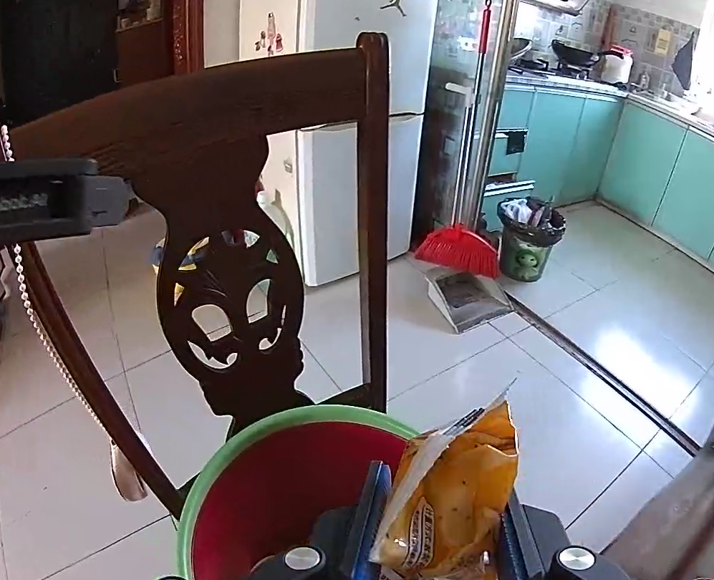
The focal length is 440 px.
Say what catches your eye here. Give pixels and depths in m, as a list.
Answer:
- yellow snack bag (456, 495): 0.089 m
- broom (463, 245): 1.512 m
- green bin (528, 245): 1.604 m

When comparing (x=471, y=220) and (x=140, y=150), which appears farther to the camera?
(x=471, y=220)

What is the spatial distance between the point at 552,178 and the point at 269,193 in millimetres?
1457

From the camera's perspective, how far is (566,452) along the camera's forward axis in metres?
1.049

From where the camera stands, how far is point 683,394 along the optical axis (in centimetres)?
119.5

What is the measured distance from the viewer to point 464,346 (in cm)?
140.6

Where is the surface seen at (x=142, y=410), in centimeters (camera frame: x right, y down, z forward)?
(-67.6, 33.4, 121.0)

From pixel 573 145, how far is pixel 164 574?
8.237 feet

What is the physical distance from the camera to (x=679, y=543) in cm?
17.7

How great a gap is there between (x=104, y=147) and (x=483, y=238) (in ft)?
4.547

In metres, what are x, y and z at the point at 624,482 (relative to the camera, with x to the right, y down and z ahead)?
(0.718, 0.509, 0.950)

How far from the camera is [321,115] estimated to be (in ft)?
1.421

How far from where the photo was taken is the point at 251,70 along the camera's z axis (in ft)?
1.248

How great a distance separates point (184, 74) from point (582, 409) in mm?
1297

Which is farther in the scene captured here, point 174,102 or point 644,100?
point 644,100

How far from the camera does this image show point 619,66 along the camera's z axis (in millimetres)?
2127

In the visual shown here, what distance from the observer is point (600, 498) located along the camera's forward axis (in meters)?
0.923
